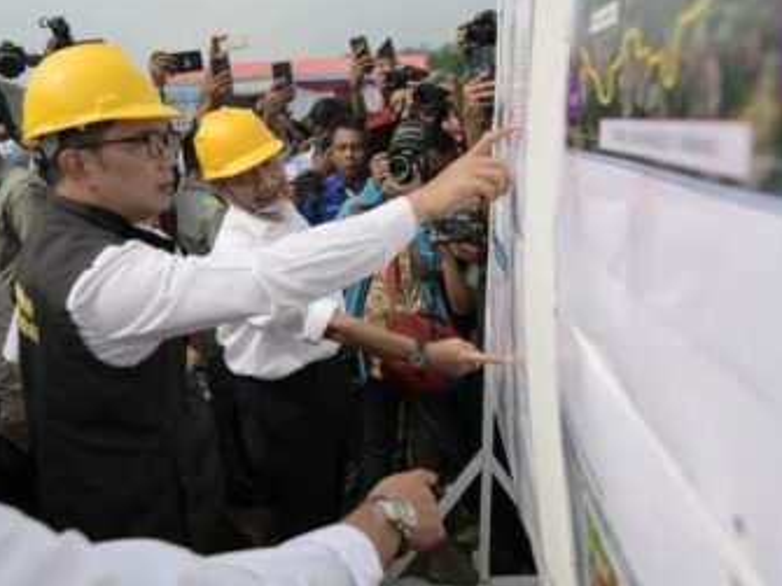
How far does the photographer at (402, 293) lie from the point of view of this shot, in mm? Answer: 2695 mm
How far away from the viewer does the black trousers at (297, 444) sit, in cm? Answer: 247.8 cm
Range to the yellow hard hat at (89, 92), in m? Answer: 1.801 m
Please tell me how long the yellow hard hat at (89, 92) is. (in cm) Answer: 25.5 cm
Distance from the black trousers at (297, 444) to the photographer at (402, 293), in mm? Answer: 534 mm
